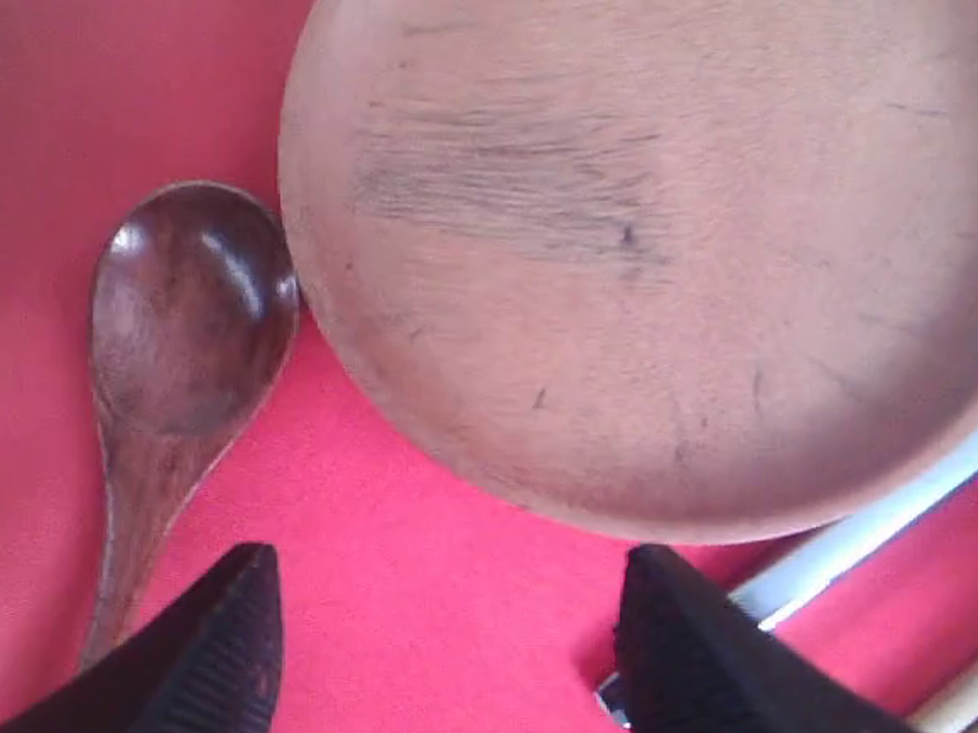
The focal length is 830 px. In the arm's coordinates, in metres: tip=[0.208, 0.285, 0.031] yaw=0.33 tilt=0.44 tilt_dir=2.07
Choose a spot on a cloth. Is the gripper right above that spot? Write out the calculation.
Cloth: pixel (399, 575)
Spot straight below the gripper: (468, 560)
Gap right in the image ≈ -0.014 m
Gap up in the image ≈ -0.003 m
Image right, in the arm's axes = (cos(yaw), sin(yaw)) = (cos(0.33), sin(0.33)) = (0.946, 0.324)
Image up, in the arm's axes = (-sin(yaw), cos(yaw)) = (-0.324, 0.946)
Move = gap right × image right + gap up × image up = -0.014 × (0.946, 0.324) + (-0.003) × (-0.324, 0.946) = (-0.012, -0.007) m
Target = tip + move = (0.208, 0.285) + (-0.012, -0.007) = (0.196, 0.278) m
Distance to move = √((-0.012)² + (-0.007)²) = 0.014 m
Lined up (within 0.02 m)? 0.014 < 0.02, so yes
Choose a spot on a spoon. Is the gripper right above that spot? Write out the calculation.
Spoon: pixel (179, 355)
Spot straight below the gripper: (468, 560)
Gap right in the image ≈ -0.057 m
Gap up in the image ≈ 0.040 m
Image right, in the arm's axes = (cos(yaw), sin(yaw)) = (cos(0.33), sin(0.33)) = (0.946, 0.324)
Image up, in the arm's axes = (-sin(yaw), cos(yaw)) = (-0.324, 0.946)
Move = gap right × image right + gap up × image up = -0.057 × (0.946, 0.324) + 0.040 × (-0.324, 0.946) = (-0.067, 0.019) m
Target = tip + move = (0.208, 0.285) + (-0.067, 0.019) = (0.141, 0.304) m
Distance to move = √((-0.067)² + 0.019²) = 0.070 m
Lined up (within 0.02 m)? 0.070 ≥ 0.02, so no
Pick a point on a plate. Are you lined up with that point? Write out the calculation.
Plate: pixel (637, 254)
Spot straight below the gripper: (468, 560)
Gap right in the image ≈ 0.033 m
Gap up in the image ≈ 0.063 m
Image right, in the arm's axes = (cos(yaw), sin(yaw)) = (cos(0.33), sin(0.33)) = (0.946, 0.324)
Image up, in the arm's axes = (-sin(yaw), cos(yaw)) = (-0.324, 0.946)
Move = gap right × image right + gap up × image up = 0.033 × (0.946, 0.324) + 0.063 × (-0.324, 0.946) = (0.011, 0.070) m
Target = tip + move = (0.208, 0.285) + (0.011, 0.070) = (0.219, 0.355) m
Distance to move = √(0.011² + 0.070²) = 0.071 m
Lined up (within 0.02 m)? 0.071 ≥ 0.02, so no
